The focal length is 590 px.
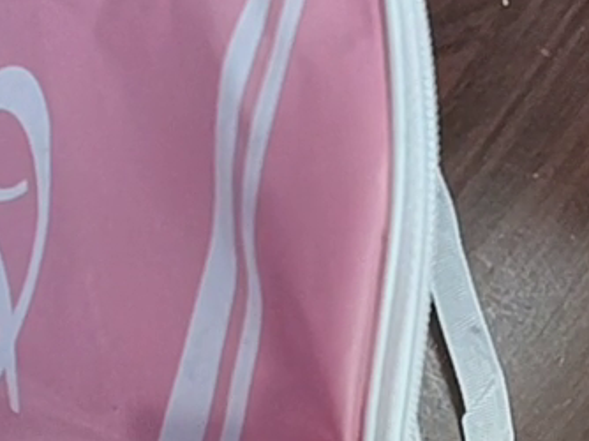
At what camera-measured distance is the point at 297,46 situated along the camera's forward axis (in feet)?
0.548

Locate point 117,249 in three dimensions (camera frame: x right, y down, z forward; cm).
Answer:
(-5.1, 0.9, 16.5)

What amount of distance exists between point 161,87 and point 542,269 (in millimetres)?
144

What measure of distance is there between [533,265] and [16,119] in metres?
0.178

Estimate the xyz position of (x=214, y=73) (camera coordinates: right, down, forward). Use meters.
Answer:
(-0.024, -0.042, 0.167)

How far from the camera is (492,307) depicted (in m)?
0.195

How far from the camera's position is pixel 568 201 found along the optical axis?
0.205 metres

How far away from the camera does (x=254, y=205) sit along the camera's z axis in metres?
0.164

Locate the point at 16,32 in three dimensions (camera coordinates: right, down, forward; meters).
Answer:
(-0.085, -0.055, 0.161)

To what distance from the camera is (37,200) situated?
164 mm

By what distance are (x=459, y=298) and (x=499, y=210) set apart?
0.034 m

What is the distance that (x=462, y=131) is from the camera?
0.642 feet

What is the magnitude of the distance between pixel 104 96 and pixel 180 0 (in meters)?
0.036

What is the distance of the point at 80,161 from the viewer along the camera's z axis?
0.540 ft

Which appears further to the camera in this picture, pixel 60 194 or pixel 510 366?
pixel 510 366

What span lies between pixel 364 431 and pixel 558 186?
14.8 centimetres

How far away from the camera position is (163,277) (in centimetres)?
16.4

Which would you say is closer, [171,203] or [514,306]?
[171,203]

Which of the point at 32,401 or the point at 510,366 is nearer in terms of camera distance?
the point at 32,401

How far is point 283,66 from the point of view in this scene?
0.548 ft

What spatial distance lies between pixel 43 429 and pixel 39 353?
0.023 metres
